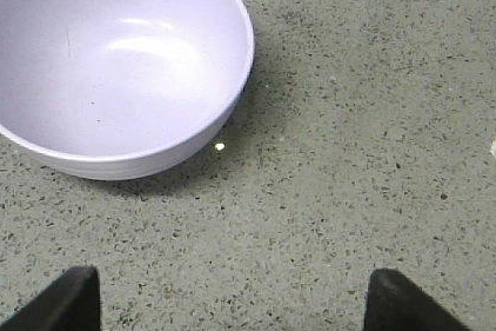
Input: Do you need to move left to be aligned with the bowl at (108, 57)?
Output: yep
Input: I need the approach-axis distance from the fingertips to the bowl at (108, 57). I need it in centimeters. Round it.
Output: 22 cm forward.
